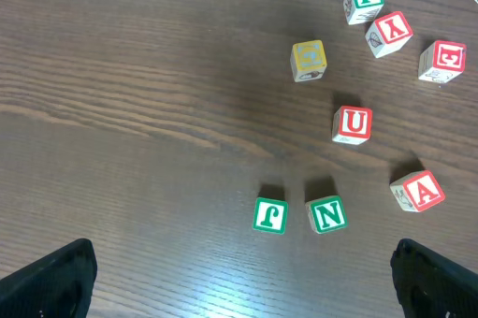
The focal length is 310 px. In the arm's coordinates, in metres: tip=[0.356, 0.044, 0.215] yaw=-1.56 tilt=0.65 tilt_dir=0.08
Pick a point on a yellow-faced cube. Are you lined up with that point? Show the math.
Yellow-faced cube: pixel (308, 56)
Going straight down, the gripper lands at: (250, 224)
Gap right in the picture ≈ 0.059 m
Gap up in the picture ≈ 0.169 m
Picture right, in the arm's axes = (cos(yaw), sin(yaw)) = (cos(-1.56), sin(-1.56)) = (0.011, -1.000)
Picture up, in the arm's axes = (-sin(yaw), cos(yaw)) = (1.000, 0.011)
Move = gap right × picture right + gap up × picture up = 0.059 × (0.011, -1.000) + 0.169 × (1.000, 0.011) = (0.170, -0.057) m
New position = tip + move = (0.356, 0.044) + (0.170, -0.057) = (0.526, -0.013) m
Length of the move = √(0.170² + (-0.057)²) = 0.179 m
Lined up (within 0.02 m)? 0.179 ≥ 0.02, so no
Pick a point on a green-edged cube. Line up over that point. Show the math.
Green-edged cube: pixel (270, 215)
Going straight down, the gripper lands at: (250, 224)
Gap right in the picture ≈ 0.020 m
Gap up in the picture ≈ 0.009 m
Picture right, in the arm's axes = (cos(yaw), sin(yaw)) = (cos(-1.56), sin(-1.56)) = (0.011, -1.000)
Picture up, in the arm's axes = (-sin(yaw), cos(yaw)) = (1.000, 0.011)
Move = gap right × picture right + gap up × picture up = 0.020 × (0.011, -1.000) + 0.009 × (1.000, 0.011) = (0.009, -0.020) m
New position = tip + move = (0.356, 0.044) + (0.009, -0.020) = (0.365, 0.024) m
Length of the move = √(0.009² + (-0.020)²) = 0.022 m
Lined up before the move (within 0.02 m)? 0.022 ≥ 0.02, so no
